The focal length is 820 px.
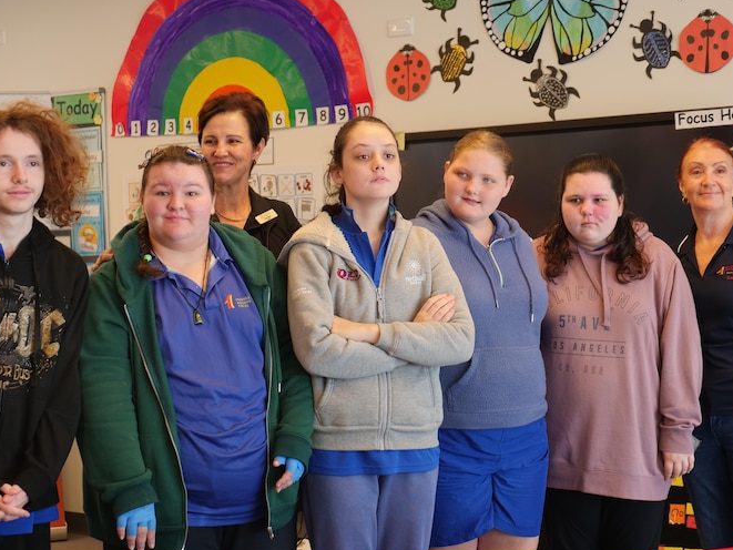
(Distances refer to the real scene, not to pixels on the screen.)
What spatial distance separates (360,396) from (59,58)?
10.5ft

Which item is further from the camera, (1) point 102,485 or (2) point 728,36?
(2) point 728,36

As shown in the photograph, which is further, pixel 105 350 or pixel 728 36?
pixel 728 36

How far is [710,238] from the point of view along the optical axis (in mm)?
2549

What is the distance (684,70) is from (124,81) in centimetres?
267

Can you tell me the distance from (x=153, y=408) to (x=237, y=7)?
2699 millimetres

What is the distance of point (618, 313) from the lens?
2.22 m

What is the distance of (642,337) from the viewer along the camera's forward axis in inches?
86.7

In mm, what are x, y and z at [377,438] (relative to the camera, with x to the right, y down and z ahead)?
(26, 379, 1908)

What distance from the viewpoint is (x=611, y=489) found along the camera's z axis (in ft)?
7.14

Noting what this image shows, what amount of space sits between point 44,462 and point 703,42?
280 centimetres

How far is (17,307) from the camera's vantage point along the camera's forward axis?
1793mm

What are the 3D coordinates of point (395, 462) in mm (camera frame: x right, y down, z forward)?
(67, 439, 1923)

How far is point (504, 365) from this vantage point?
83.7 inches

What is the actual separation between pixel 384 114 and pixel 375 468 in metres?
2.16

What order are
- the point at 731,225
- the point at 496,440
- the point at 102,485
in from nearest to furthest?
the point at 102,485 → the point at 496,440 → the point at 731,225

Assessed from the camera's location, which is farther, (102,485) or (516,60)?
(516,60)

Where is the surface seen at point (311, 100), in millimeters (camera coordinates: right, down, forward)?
(-262, -823, 3846)

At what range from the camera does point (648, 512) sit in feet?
7.20

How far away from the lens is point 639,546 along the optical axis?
2.19 m

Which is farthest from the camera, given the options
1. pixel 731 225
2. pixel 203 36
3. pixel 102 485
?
pixel 203 36

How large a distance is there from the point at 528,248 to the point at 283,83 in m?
2.01

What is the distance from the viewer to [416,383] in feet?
6.46
